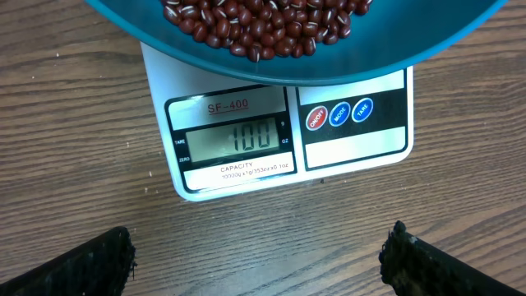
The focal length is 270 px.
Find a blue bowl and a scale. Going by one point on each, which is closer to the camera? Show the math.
Blue bowl: pixel (408, 29), depth ≈ 10.0 cm
Scale: pixel (256, 136), depth ≈ 15.7 cm
Comparison: 10.0 < 15.7
Answer: blue bowl
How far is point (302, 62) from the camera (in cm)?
11.8
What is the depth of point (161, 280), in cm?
17.9
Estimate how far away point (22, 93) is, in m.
0.157
